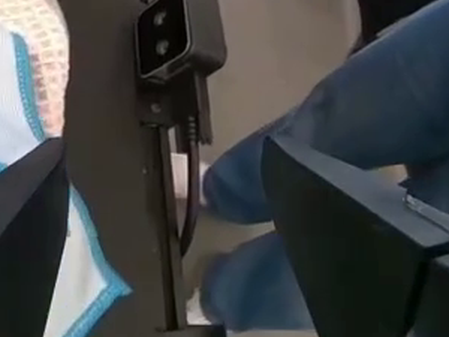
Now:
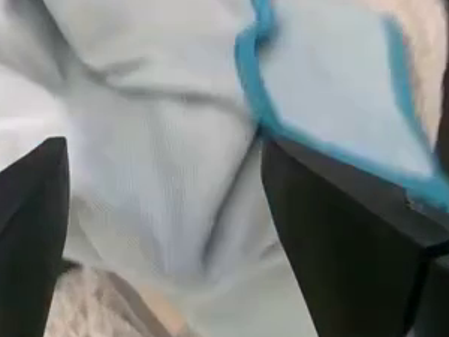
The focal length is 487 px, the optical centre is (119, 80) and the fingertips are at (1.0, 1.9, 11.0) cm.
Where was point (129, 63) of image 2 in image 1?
out of view
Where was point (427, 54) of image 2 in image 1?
[52, 71]
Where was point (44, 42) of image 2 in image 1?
out of view
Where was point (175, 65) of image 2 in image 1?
out of view
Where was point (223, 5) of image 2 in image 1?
out of view
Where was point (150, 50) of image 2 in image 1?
out of view
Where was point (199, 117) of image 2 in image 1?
out of view
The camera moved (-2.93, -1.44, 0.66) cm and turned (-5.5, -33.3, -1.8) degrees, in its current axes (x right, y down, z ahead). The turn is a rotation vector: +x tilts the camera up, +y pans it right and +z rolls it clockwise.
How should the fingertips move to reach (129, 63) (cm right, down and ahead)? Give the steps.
Match in image 1: out of view, so can't triangulate
Depth ≈ 16.4 cm
Right of the camera = (x - centre x) * depth / focal length = (129 - 119) * 16.4 / 487 = 0.3 cm
Down from the camera = (y - centre y) * depth / focal length = (63 - 80) * 16.4 / 487 = -0.6 cm
From the fingertips = (right, down, depth) - fingertips = (0.3, -0.6, 16.4) - (1.0, 1.9, 11.0) = (-0.7, -2.5, 5.4) cm
Is that point where the fingertips would close? no
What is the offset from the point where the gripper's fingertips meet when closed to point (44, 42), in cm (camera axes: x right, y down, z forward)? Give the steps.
Match in image 1: out of view, so can't triangulate
Depth ≈ 17.1 cm
Right of the camera = (x - centre x) * depth / focal length = (44 - 119) * 17.1 / 487 = -2.6 cm
Down from the camera = (y - centre y) * depth / focal length = (42 - 80) * 17.1 / 487 = -1.3 cm
From the fingertips = (right, down, depth) - fingertips = (-2.6, -1.3, 17.1) - (1.0, 1.9, 11.0) = (-3.6, -3.2, 6.1) cm
Is that point where the fingertips would close? no
